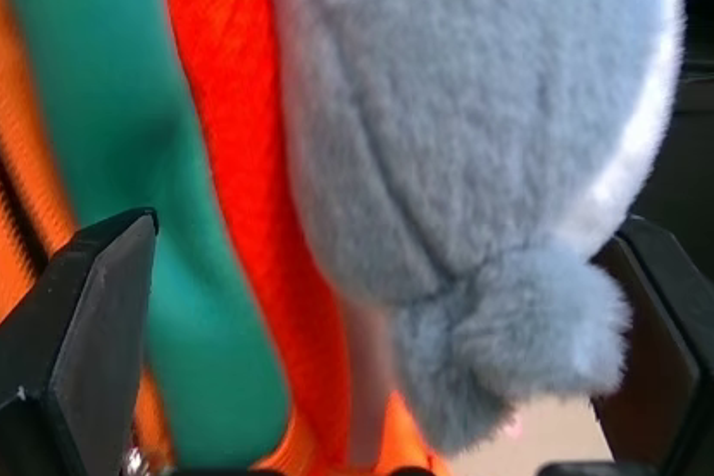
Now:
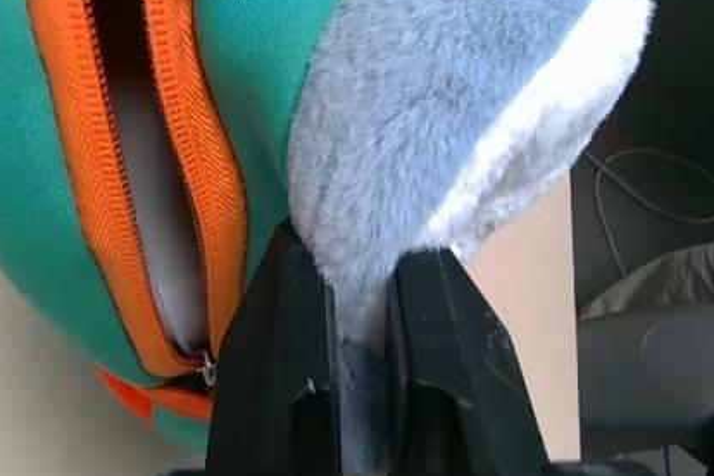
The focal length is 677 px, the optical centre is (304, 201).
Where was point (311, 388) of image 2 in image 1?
on the gripper
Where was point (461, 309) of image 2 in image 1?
on the gripper
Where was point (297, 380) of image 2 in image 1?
on the gripper
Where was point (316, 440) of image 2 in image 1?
on the gripper
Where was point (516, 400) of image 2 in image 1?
on the gripper
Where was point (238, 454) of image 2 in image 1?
on the gripper
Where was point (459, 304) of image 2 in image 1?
on the gripper
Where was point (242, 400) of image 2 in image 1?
on the gripper
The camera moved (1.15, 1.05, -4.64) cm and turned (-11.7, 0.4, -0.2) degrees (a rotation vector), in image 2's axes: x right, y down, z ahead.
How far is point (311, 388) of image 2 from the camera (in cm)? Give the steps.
In image 1: it moves with the camera, so can't triangulate
Estimated depth ≈ 7.6 cm
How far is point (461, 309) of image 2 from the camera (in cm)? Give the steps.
In image 1: it moves with the camera, so can't triangulate
Estimated depth ≈ 9.0 cm
